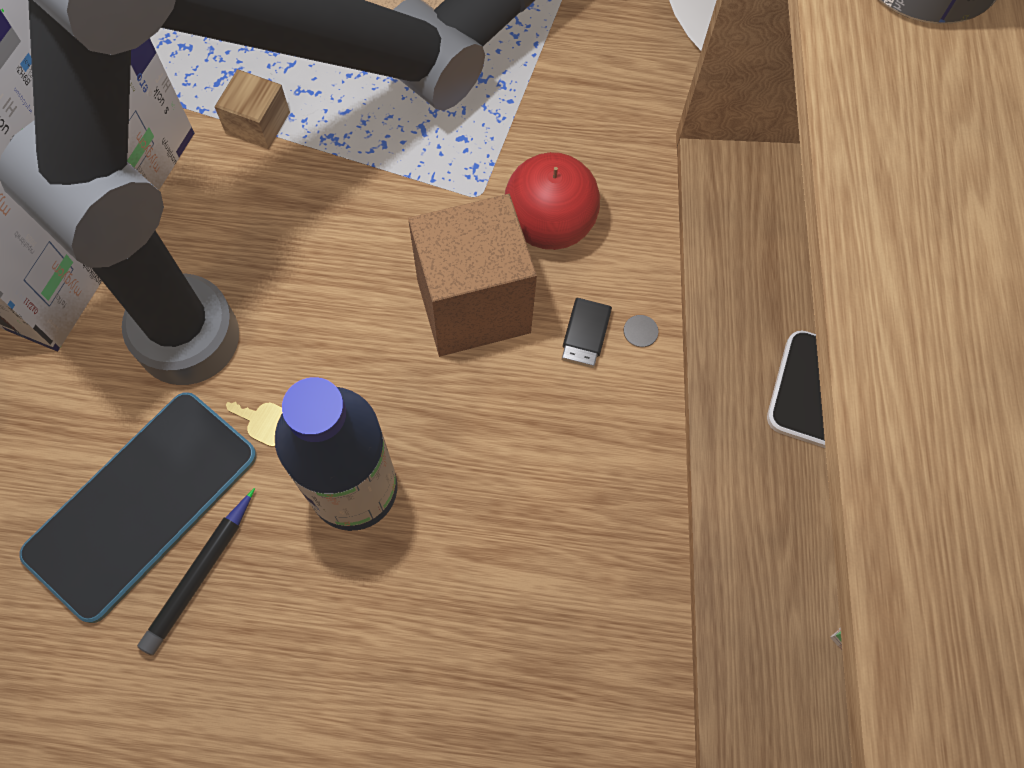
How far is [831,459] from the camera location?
364mm

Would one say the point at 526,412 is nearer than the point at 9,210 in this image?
No

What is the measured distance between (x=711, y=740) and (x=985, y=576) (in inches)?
10.78

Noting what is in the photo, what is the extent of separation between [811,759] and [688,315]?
0.948 ft

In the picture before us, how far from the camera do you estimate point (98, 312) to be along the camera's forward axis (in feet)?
2.209

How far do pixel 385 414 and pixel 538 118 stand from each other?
25.9 cm

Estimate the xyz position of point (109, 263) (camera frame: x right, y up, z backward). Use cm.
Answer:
(-20.6, 6.2, -49.9)

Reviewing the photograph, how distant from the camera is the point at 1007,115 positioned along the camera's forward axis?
0.412 meters

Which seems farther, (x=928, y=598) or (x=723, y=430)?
(x=723, y=430)

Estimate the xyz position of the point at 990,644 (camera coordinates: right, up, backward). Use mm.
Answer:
(164, -89, -334)

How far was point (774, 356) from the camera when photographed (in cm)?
66.0

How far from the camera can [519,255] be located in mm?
597

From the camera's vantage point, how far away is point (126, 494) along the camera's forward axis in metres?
0.620

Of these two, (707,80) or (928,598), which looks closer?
(928,598)

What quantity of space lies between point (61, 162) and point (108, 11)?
0.299ft

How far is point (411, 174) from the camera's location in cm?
71.8

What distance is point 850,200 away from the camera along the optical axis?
0.396 m
